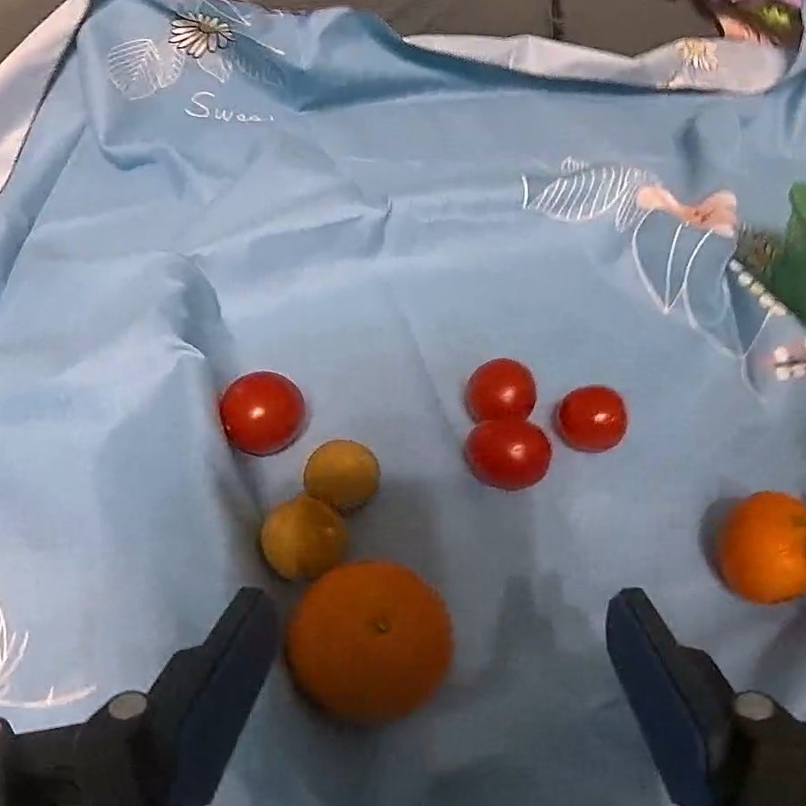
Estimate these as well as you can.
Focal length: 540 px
d(the blue flowered cloth located at (362, 247), the lone tomato located at (260, 412)): 4.7 inches
the large orange physical width: 1.7 inches
farther from camera (the lone tomato vs the large orange): The lone tomato
